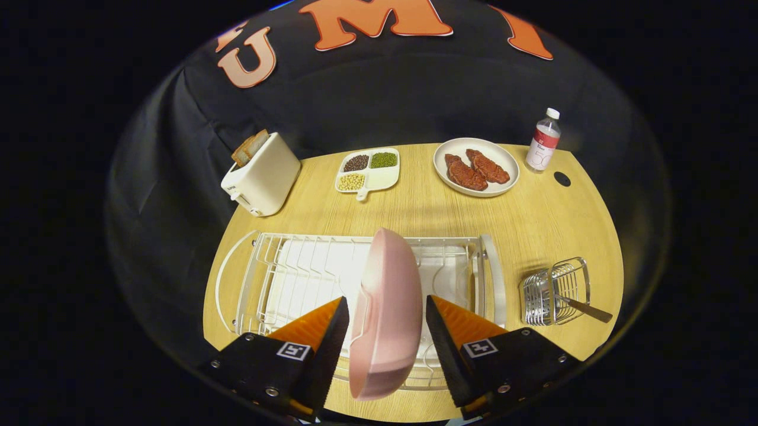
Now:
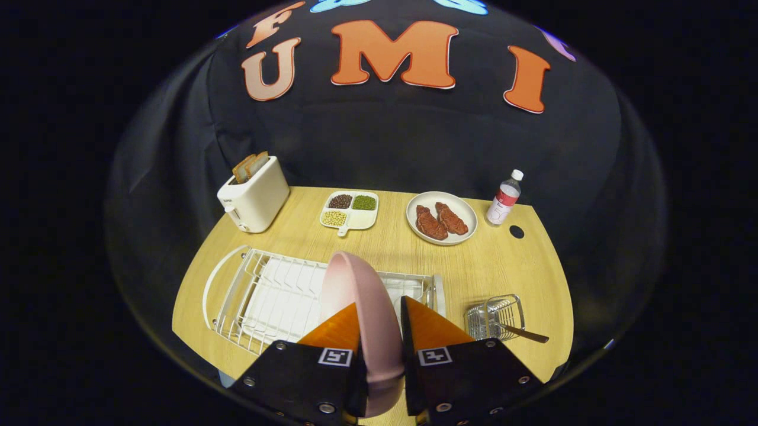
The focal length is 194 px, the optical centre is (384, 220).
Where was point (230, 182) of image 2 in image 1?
[232, 169]
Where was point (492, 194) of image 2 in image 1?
[527, 137]
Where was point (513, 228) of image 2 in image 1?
[557, 175]
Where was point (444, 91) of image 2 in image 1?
[443, 38]
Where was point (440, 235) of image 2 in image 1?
[478, 185]
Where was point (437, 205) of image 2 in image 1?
[468, 152]
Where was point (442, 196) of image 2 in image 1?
[471, 142]
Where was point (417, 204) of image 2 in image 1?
[444, 153]
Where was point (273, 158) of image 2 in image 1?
[274, 135]
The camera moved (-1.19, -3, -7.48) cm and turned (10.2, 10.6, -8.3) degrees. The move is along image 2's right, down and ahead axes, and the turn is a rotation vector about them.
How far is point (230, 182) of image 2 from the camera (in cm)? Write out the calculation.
In image 1: (232, 169)
Lens distortion: too large to triangulate
Depth ≈ 38.1 cm
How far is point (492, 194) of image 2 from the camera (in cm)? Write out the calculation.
In image 1: (527, 137)
Lens distortion: too large to triangulate
Depth ≈ 61.3 cm
